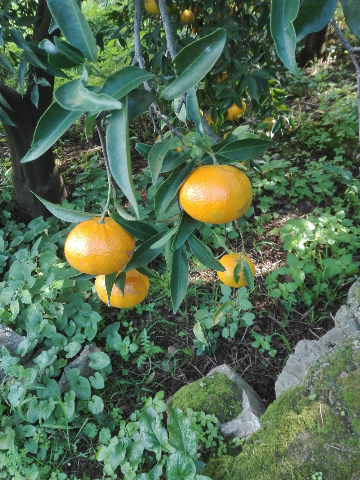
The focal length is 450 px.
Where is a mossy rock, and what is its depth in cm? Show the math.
Position in the image: (210, 397)
Endpoints: (174, 395), (241, 399)
Apparent size = sqrt((241 - 174)**2 + (399 - 395)**2) = 67 px
True size ~ 13.5 cm
Depth = focal length * true size / apparent size = 450 * 13.5 / 67 = 90.7 cm
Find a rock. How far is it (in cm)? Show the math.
Position in the image: (223, 401)
Endpoints: (185, 386), (259, 415)
Apparent size = sqrt((259 - 185)**2 + (415 - 386)**2) = 79 px
True size ~ 16.1 cm
Depth = focal length * true size / apparent size = 450 * 16.1 / 79 = 91.7 cm
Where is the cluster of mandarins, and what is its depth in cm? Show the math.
Position in the image: (119, 245)
Endpoints: (80, 271), (252, 189)
Apparent size = sqrt((252 - 80)**2 + (271 - 189)**2) = 191 px
True size ~ 19.0 cm
Depth = focal length * true size / apparent size = 450 * 19.0 / 191 = 44.8 cm
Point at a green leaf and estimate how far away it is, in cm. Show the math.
Position in the image: (120, 152)
Endpoints: (123, 98), (138, 217)
Apparent size = sqrt((138 - 123)**2 + (217 - 98)**2) = 120 px
True size ~ 8.9 cm
Depth = focal length * true size / apparent size = 450 * 8.9 / 120 = 33.4 cm
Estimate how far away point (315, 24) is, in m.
0.41
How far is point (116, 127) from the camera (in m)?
0.34
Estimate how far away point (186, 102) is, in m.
0.48
